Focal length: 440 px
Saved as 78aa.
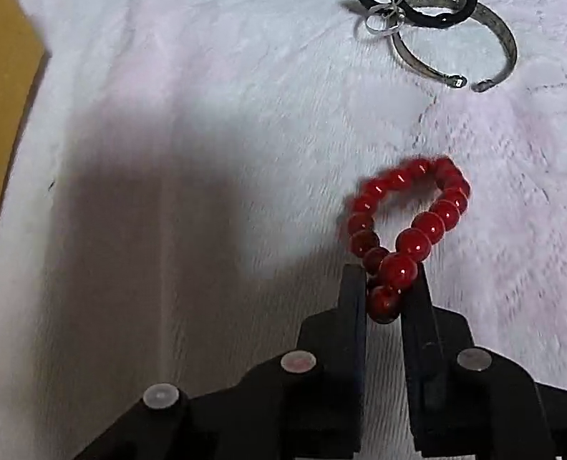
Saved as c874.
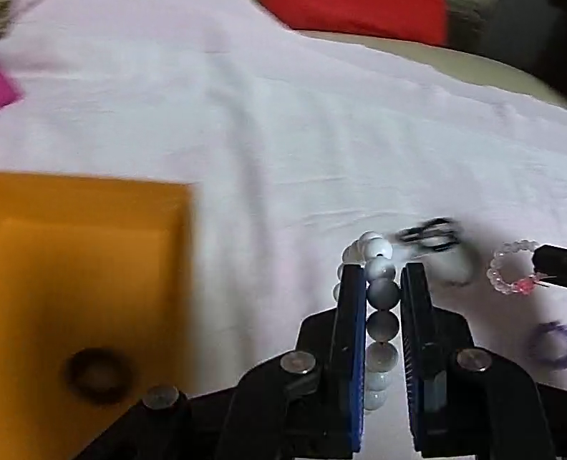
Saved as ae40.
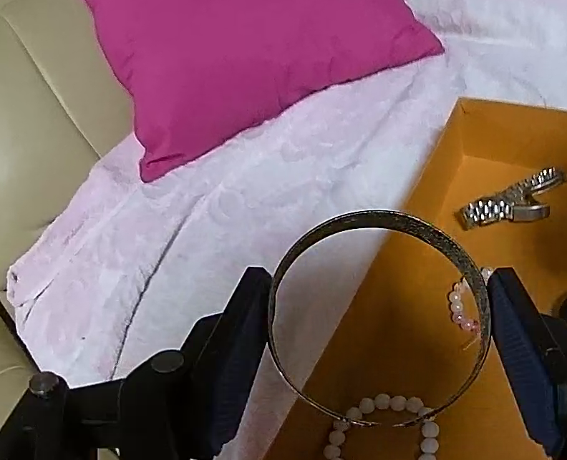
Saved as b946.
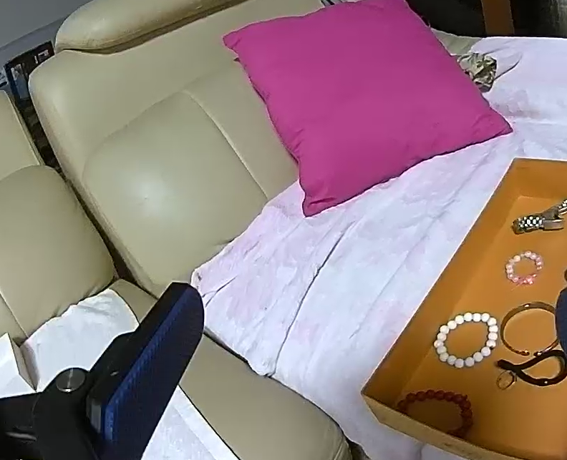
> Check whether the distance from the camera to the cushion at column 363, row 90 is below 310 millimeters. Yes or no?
No
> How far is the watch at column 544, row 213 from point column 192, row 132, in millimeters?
549
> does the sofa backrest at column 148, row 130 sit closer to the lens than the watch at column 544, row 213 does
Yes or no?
No
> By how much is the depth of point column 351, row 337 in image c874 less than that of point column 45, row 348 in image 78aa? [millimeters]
59
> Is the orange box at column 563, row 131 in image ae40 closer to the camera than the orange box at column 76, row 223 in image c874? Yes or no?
Yes
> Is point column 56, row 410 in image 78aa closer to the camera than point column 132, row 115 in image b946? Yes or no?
Yes
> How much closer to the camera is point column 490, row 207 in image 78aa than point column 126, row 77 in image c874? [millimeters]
387
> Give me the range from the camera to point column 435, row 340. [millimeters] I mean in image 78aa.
85
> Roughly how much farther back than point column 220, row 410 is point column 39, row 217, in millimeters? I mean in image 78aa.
98
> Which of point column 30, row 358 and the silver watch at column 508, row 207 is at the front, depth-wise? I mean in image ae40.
silver watch at column 508, row 207
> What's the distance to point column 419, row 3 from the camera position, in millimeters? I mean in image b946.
1103
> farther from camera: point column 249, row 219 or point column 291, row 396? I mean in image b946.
point column 249, row 219
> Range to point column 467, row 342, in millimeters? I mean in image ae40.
235
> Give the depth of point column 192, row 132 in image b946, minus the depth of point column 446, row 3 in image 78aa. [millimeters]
520
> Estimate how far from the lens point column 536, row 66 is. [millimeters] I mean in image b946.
718
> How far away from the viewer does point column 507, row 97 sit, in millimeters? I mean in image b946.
743
